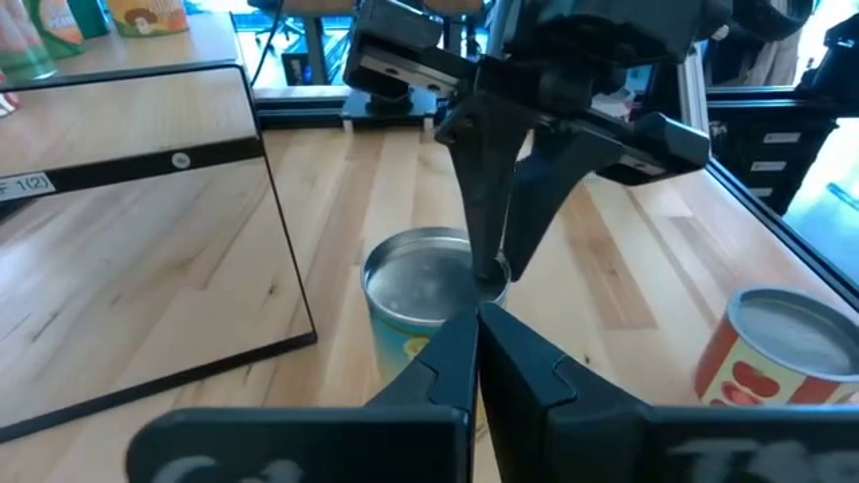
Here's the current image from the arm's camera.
Laying a cloth over one half of the frame, left or right, which half leaves the can @ x=780, y=360 covered? Answer in JSON.
Answer: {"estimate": "right"}
The can @ x=780, y=360 would fall on which page of a book spread, right or left, if the image is printed mirrored? Answer in JSON.
Answer: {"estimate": "left"}
When handing tools across in bottom-to-top image order, which of the small white sticker @ x=28, y=185 or the can @ x=780, y=360 passes over last? Answer in JSON.
Answer: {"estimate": "the small white sticker"}
